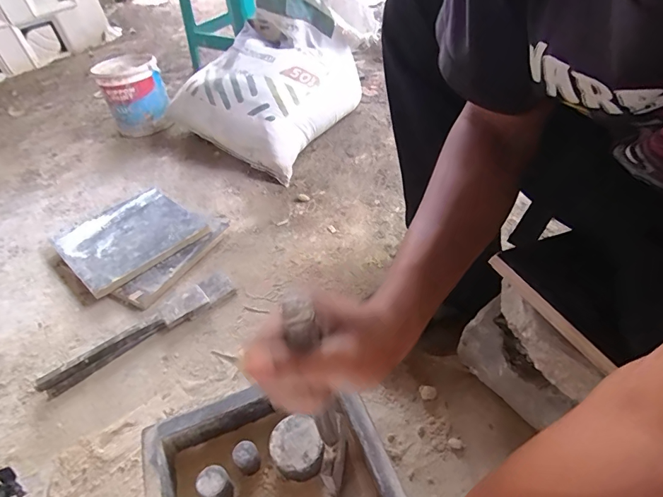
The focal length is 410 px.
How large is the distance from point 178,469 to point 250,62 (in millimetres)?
892

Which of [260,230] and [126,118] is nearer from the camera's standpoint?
[260,230]

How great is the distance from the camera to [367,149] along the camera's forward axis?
1062mm

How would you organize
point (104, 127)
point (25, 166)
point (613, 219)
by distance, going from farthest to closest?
point (104, 127)
point (25, 166)
point (613, 219)

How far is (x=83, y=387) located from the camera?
63.6cm

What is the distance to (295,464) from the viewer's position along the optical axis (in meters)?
0.423

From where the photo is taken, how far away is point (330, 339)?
247 mm

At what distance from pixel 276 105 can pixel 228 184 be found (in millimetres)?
222

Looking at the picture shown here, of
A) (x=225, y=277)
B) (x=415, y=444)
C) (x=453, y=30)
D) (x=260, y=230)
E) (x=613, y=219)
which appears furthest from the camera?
(x=260, y=230)

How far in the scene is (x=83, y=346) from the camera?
676 millimetres

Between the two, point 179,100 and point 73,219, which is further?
point 179,100

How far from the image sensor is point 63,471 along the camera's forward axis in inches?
21.52

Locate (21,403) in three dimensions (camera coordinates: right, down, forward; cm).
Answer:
(-47.0, 23.5, 62.0)

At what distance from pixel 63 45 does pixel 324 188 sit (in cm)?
179.9

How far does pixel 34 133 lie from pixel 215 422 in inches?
50.25

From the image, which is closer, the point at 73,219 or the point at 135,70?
the point at 73,219

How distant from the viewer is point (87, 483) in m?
0.536

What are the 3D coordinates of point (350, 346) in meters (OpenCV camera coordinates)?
(0.011, 0.059, 0.245)

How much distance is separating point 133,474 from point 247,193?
0.613 meters

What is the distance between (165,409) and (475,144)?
1.817 ft

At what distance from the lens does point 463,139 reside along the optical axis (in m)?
0.376

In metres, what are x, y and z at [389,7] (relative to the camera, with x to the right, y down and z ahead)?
(0.076, -0.317, 0.536)

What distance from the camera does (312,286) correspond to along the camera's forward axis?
0.748m
